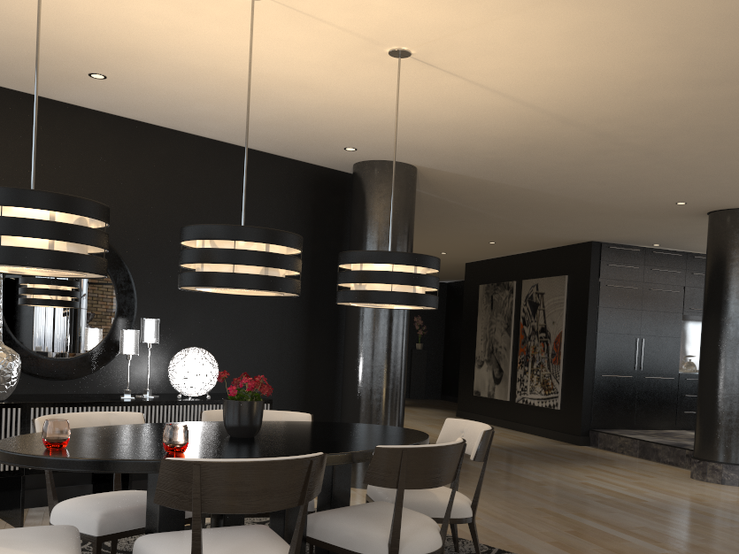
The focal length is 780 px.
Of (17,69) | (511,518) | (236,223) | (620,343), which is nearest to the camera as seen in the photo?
(17,69)

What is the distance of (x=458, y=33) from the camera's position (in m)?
3.93

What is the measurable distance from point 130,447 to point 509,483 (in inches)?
186

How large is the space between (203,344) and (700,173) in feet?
13.8

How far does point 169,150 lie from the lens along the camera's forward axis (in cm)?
599

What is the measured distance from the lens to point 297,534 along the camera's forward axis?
2762mm

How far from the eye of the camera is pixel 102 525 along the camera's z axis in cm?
325

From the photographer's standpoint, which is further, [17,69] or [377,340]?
[377,340]

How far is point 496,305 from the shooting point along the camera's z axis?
12.7 metres

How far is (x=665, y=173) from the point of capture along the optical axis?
6477mm

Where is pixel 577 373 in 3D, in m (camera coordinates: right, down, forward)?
(2.81, 1.30, 10.41)

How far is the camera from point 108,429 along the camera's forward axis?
11.5ft

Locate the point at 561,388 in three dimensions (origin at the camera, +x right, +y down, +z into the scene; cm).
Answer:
(268, 154, 1073)

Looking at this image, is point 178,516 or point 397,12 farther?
point 397,12

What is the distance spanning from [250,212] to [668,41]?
11.7 feet

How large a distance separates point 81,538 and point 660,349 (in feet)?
29.8

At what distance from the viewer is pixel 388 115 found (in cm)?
535

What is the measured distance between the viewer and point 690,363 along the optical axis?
461 inches

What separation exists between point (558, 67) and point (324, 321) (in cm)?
332

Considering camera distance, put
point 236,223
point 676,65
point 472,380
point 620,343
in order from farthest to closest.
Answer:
point 472,380 > point 620,343 > point 236,223 > point 676,65

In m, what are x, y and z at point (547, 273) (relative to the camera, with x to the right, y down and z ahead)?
(2.59, -0.05, 11.37)

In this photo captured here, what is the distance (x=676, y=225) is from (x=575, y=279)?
201 cm

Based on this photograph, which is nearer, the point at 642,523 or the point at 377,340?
the point at 642,523
